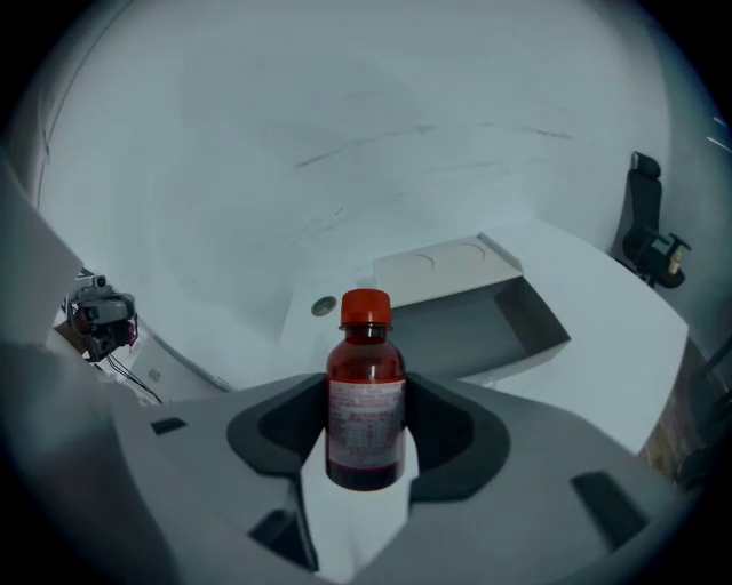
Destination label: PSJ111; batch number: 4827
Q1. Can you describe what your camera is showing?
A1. My gripper is holding a small reddish-brown bottle with a red cap above a white table, where an open box sits.

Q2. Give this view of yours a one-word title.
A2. Grasp

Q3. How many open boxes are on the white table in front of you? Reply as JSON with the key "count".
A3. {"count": 1}

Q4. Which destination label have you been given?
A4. The destination label is PSJ111.

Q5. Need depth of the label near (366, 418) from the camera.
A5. Around 70 millimetres.

